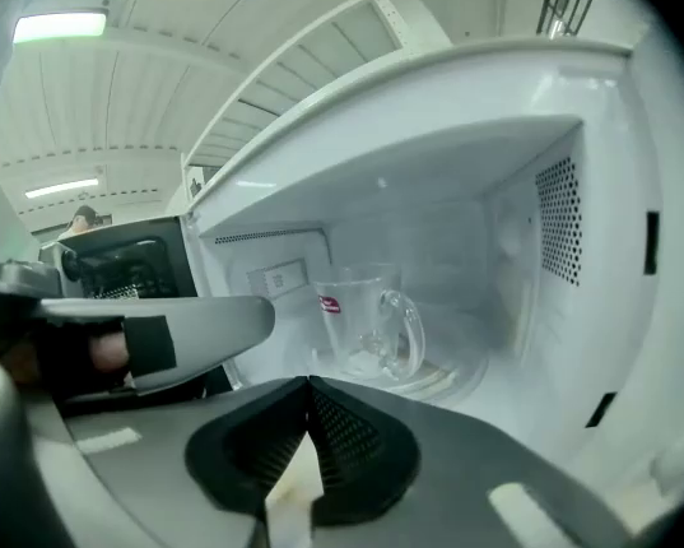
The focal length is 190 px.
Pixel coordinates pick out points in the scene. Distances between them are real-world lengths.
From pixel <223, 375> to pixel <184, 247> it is 158 mm.
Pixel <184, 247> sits 161 mm from the camera.
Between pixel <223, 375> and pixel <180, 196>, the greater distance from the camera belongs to pixel <180, 196>.
